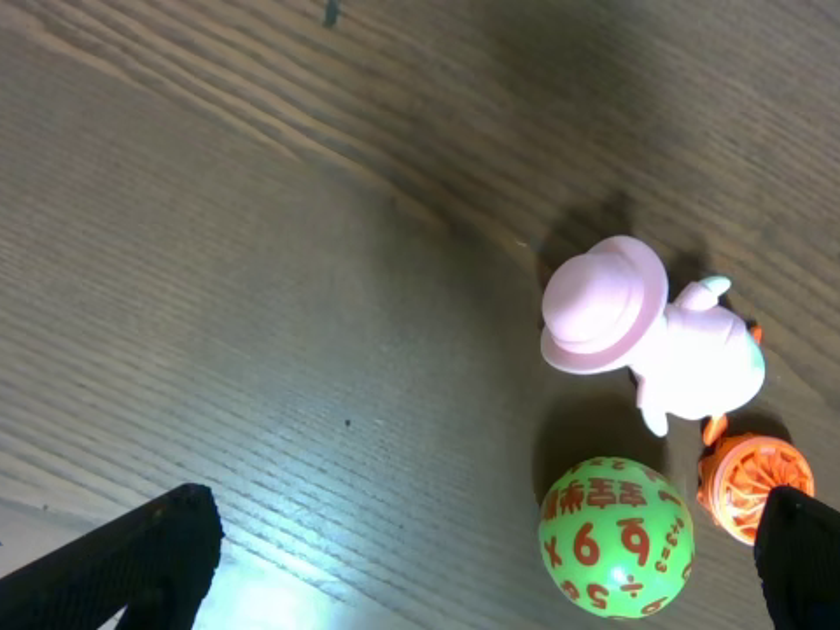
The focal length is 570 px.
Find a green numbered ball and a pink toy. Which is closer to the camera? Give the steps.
Green numbered ball: at (616, 518), depth ≈ 22.2 cm
Pink toy: at (686, 343), depth ≈ 25.0 cm
Comparison: 22.2 < 25.0
Closer to the camera: green numbered ball
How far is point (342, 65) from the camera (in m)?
0.272
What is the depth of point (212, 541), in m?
0.098
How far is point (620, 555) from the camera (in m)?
0.218
